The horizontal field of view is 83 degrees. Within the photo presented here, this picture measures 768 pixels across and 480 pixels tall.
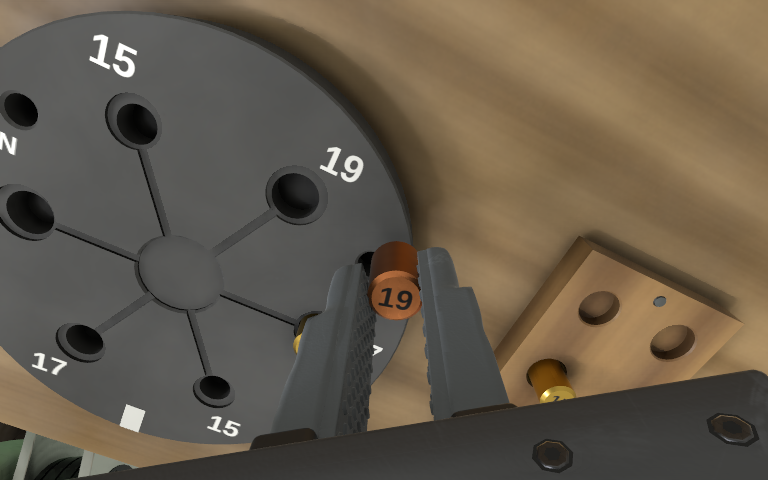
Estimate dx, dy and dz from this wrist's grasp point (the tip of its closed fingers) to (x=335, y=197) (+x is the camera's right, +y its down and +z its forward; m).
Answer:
(-0.024, -0.032, 0.026)

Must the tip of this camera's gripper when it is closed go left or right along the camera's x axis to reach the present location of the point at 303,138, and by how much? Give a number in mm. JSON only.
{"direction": "left", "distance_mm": 35}

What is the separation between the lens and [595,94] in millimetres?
183

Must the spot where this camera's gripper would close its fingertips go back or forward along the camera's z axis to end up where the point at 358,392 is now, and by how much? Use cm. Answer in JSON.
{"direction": "back", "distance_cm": 4.7}

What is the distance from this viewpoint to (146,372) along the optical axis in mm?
217

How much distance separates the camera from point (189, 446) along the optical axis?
10.74 inches

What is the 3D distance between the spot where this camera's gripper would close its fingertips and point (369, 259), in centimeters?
5.3

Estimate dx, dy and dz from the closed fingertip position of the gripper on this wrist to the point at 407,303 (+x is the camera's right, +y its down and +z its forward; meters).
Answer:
(0.003, 0.006, -0.010)

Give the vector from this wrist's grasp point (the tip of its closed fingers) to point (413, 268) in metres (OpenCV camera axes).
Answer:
(0.006, -0.005, -0.007)

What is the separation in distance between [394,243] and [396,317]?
2.8cm

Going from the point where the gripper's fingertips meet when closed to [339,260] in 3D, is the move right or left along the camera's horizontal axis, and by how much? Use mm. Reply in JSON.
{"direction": "left", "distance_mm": 24}

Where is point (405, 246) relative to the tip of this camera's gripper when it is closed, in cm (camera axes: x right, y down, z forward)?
(0.4, -1.2, 0.6)

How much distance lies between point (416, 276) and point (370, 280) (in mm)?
15

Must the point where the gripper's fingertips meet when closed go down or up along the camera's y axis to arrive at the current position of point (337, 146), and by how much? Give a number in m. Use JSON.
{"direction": "up", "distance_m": 0.051}

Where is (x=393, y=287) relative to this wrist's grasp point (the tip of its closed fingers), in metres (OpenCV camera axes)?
(-0.001, 0.001, -0.012)

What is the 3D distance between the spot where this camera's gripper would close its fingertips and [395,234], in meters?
0.036

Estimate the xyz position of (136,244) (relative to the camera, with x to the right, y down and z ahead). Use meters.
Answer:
(-0.107, 0.002, 0.188)

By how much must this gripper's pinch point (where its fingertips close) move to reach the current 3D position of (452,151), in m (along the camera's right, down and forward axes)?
(0.026, -0.054, 0.042)

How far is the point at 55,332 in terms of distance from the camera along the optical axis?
0.208 metres

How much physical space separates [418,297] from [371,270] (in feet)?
0.066
